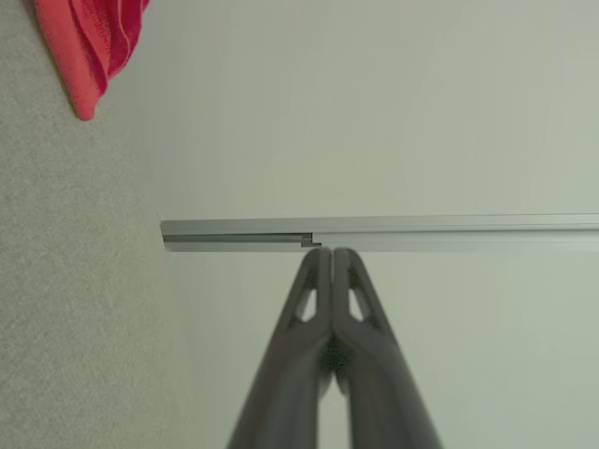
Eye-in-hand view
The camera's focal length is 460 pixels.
Given the spot at (x=407, y=55) and the spot at (x=115, y=435), return the one closer to the camera. Reply in plain English.
Out of the spot at (x=407, y=55) and the spot at (x=115, y=435), closest to the camera is the spot at (x=115, y=435).
What is the direct line distance between the spot at (x=383, y=113) and the spot at (x=481, y=39) (inches)? Reply in plain English.
The straight-line distance between the spot at (x=383, y=113) and the spot at (x=481, y=39) is 6.7 inches.
What is the distance between the camera and the spot at (x=20, y=93) (inches)? Reply in plain English.
Looking through the camera, the spot at (x=20, y=93) is about 9.5 inches away.
How far would I have to move to get from the spot at (x=20, y=93) to the spot at (x=115, y=435) in a straight line (inches)? Reply in plain English.
The straight-line distance between the spot at (x=20, y=93) and the spot at (x=115, y=435) is 8.9 inches.
How far from the camera would you say the spot at (x=481, y=39) is (inches)? Reply in plain English.
The scene depth at the spot at (x=481, y=39) is 24.2 inches.
